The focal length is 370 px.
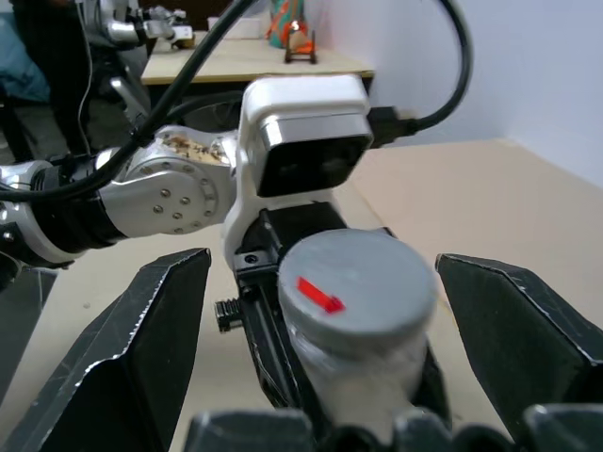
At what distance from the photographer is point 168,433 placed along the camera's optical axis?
7.0 cm

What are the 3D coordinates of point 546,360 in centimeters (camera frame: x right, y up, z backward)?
(4.4, -2.4, -6.5)

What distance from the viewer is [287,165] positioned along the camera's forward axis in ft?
0.438

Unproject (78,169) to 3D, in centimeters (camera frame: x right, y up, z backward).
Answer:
(-13.2, 3.4, -22.4)

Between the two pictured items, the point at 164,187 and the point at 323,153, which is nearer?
the point at 323,153

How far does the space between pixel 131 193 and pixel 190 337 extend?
0.150 metres

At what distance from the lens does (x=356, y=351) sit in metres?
0.092

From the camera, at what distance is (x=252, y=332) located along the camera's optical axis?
0.133 metres

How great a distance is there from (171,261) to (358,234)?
0.063m

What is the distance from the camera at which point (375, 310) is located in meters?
0.095

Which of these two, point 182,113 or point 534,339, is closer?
point 534,339

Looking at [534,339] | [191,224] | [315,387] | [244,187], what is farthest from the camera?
[191,224]

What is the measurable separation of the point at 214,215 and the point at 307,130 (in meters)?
0.120

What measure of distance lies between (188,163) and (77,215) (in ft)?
0.247

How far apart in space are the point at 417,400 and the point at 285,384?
0.041 metres

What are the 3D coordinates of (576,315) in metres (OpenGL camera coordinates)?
(0.050, -0.016, -0.066)

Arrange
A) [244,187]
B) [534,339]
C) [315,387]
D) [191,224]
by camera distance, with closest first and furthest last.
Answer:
[534,339]
[315,387]
[244,187]
[191,224]

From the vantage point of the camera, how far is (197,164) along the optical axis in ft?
0.690

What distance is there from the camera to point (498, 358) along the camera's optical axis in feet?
0.256

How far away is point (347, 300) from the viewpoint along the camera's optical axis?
3.81 inches

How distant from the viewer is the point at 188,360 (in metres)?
0.083

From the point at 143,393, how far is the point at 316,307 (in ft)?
0.150
